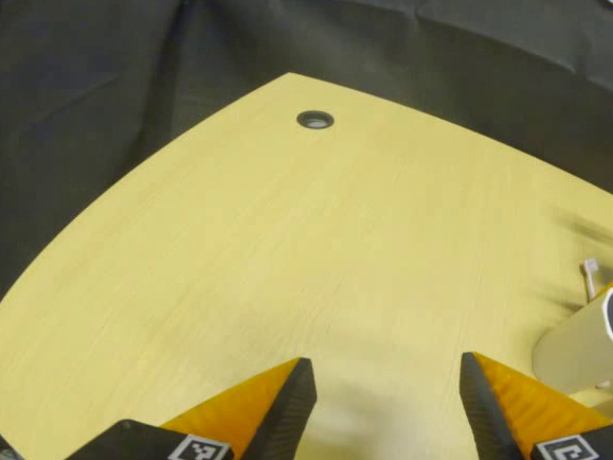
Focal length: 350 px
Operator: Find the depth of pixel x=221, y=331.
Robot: 26.4 centimeters.
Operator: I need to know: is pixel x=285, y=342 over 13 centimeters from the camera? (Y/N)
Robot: Y.
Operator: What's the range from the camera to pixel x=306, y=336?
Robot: 26.4 centimeters.
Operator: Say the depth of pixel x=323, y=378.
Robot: 24.0 centimeters.
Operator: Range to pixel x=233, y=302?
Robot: 28.2 centimeters.
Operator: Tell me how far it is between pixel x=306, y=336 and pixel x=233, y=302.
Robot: 7.1 centimeters.
